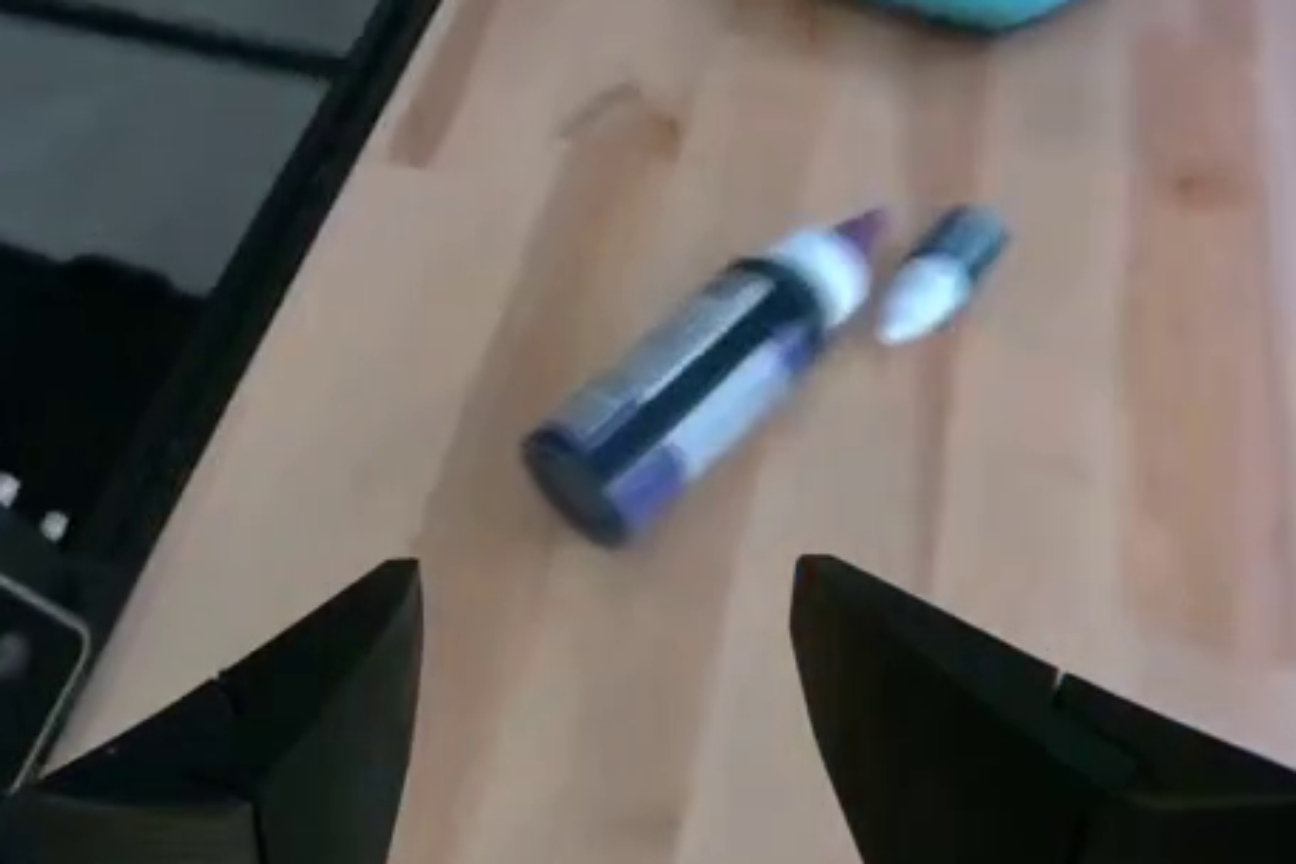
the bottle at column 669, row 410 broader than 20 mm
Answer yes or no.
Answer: yes
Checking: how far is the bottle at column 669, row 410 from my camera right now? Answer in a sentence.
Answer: I'd say 209 mm.
